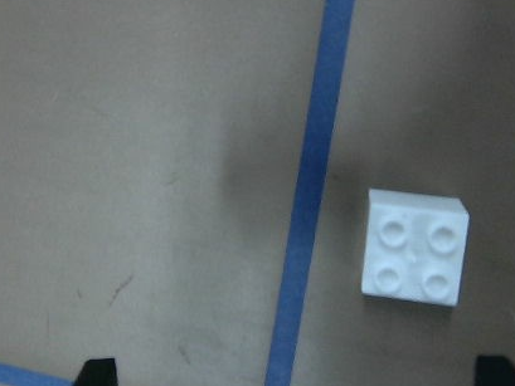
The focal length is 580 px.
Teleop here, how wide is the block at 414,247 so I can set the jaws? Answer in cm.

Roughly 3.2 cm.

